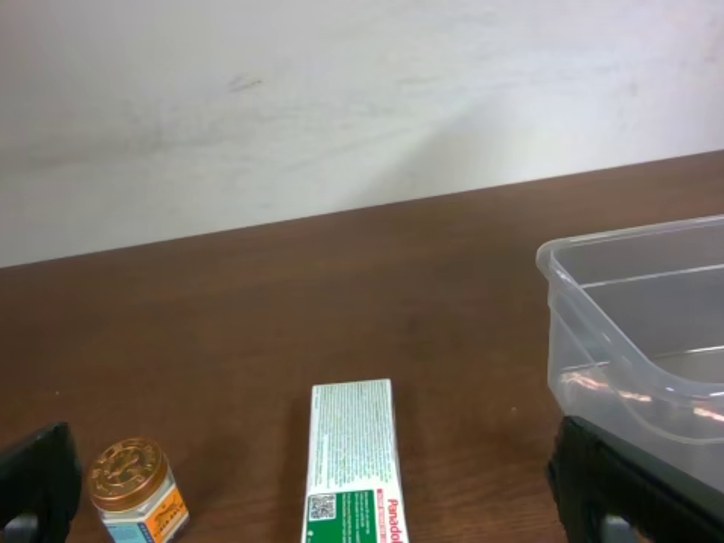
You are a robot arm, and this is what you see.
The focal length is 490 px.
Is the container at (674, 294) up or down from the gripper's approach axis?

For pointing at the container at (674, 294), the required vertical shift in the end effector's frame is down.

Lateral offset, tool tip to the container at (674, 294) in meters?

It's 0.225m right.

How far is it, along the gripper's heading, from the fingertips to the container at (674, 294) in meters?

0.198m ahead.

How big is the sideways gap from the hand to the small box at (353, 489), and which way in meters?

Estimate: 0.018m right.

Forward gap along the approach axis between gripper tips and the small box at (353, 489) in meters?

0.102m forward.

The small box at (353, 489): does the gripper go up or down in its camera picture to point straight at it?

Go down to aim at the small box at (353, 489).

